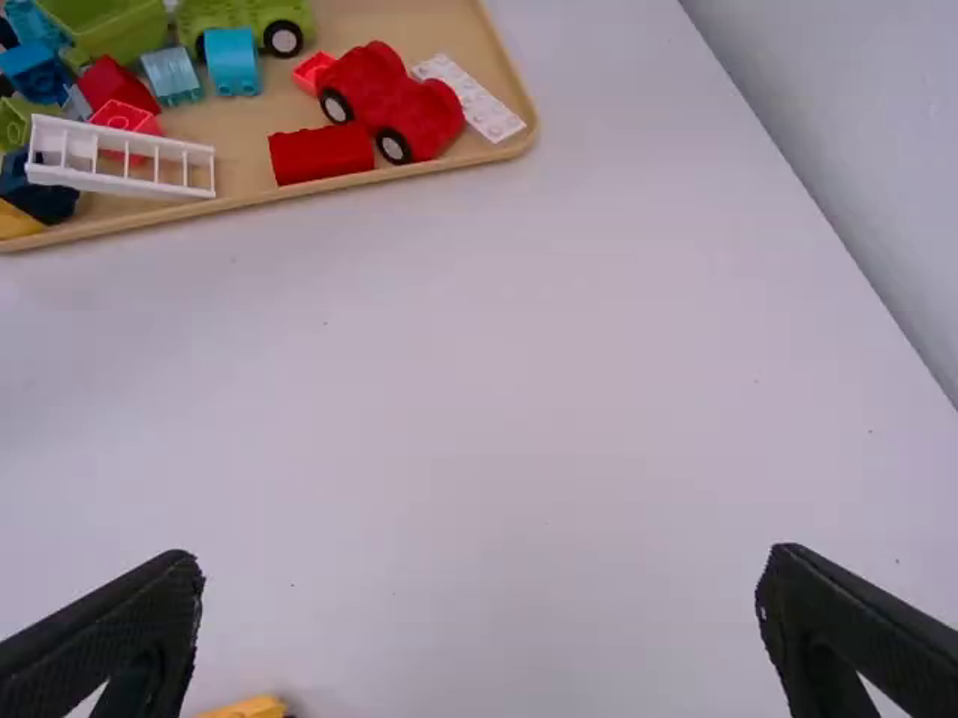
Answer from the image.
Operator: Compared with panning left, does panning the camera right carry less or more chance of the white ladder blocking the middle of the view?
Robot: Less
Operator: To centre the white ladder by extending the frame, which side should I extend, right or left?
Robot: Left
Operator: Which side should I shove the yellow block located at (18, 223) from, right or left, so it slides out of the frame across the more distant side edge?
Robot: Left
